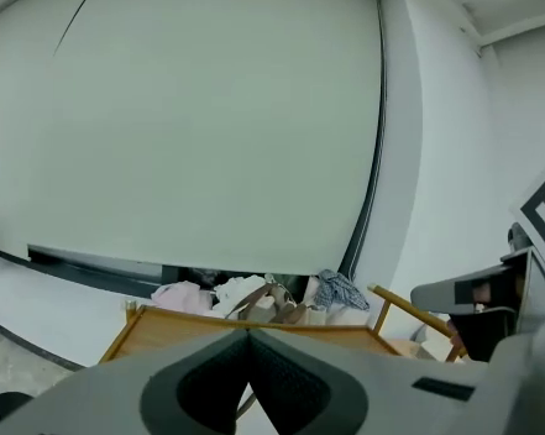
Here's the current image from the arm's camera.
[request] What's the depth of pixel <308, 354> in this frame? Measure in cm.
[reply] 7.1
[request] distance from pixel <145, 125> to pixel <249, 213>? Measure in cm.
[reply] 54.9
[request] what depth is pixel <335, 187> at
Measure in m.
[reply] 0.872
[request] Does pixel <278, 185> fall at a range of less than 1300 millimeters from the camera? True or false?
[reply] true
